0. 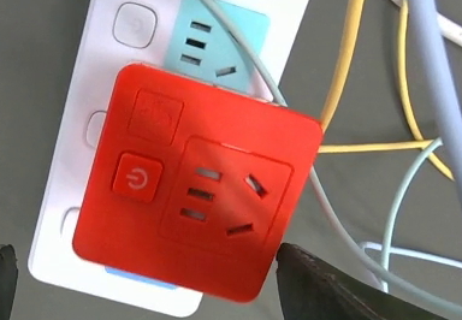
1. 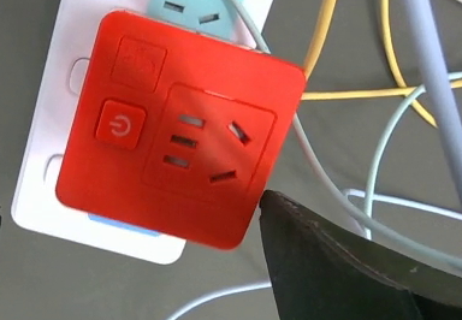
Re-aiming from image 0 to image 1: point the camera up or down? Down
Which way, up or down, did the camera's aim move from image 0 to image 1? Down
